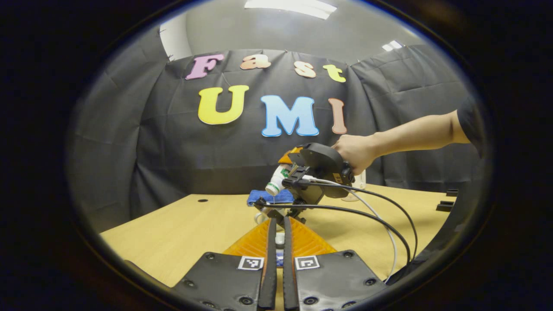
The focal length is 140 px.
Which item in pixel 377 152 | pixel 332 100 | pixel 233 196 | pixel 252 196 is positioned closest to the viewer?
pixel 377 152

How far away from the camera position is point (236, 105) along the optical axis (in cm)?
80.8

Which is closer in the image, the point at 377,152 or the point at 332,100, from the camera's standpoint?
the point at 377,152

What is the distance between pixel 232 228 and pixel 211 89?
0.963 meters

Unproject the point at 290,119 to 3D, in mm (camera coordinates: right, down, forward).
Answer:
(92, -288, 858)

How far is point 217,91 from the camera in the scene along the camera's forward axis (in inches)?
31.12

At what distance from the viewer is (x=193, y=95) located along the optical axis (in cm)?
75.1

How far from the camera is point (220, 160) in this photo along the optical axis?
0.769 m

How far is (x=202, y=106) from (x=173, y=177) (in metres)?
0.569

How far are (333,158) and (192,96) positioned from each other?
39.80 inches

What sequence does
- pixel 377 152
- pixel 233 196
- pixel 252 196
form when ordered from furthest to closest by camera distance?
pixel 233 196, pixel 252 196, pixel 377 152

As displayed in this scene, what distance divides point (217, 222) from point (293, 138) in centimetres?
68.0

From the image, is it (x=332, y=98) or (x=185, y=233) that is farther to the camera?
(x=332, y=98)

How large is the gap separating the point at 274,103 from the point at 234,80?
1.244ft

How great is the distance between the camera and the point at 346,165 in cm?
22.6

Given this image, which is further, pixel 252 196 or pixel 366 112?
pixel 366 112

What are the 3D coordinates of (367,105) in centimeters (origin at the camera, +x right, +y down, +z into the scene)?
(76.0, -50.5, 88.5)

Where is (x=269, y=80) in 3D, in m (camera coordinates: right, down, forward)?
(-0.055, -0.657, 0.873)

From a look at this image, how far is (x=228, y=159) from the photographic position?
0.779 m

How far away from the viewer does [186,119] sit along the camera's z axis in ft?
2.390

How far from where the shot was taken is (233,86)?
819mm

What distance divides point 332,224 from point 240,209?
1.217 ft

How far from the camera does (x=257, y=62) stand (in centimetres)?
88.7
